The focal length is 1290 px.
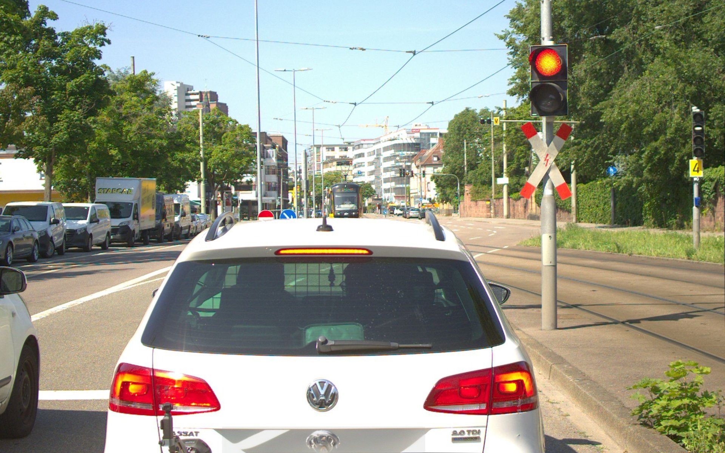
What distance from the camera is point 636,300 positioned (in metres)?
17.9

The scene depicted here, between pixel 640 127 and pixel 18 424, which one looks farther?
pixel 640 127

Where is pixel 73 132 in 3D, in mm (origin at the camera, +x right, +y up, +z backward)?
(-11898, 3701, -53666)

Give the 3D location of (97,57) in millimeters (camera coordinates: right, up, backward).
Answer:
(-11422, 7100, -56333)

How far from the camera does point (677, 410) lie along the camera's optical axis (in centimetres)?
770

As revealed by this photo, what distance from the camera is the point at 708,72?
50.8 m

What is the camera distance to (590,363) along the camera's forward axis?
11.1 m

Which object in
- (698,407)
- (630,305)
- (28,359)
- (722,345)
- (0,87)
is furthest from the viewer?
(0,87)

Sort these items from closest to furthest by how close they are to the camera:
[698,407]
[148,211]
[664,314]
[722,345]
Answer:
[698,407]
[722,345]
[664,314]
[148,211]

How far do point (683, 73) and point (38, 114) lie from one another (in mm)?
25564

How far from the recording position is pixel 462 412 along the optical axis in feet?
14.7

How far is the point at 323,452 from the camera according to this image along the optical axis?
4.49m

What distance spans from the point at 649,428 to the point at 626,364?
9.70 ft

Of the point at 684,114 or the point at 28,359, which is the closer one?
the point at 28,359

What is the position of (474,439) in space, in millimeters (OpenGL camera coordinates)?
(395, -749, -4470)

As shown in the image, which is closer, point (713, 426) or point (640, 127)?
point (713, 426)

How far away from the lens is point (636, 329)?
45.8 feet

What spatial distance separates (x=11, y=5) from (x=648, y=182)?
3120cm

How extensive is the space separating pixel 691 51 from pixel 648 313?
3669cm

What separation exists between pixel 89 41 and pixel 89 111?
12.0 ft

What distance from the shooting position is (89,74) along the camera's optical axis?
5596cm

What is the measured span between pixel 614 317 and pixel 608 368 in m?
5.03

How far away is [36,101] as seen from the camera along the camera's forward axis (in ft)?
155
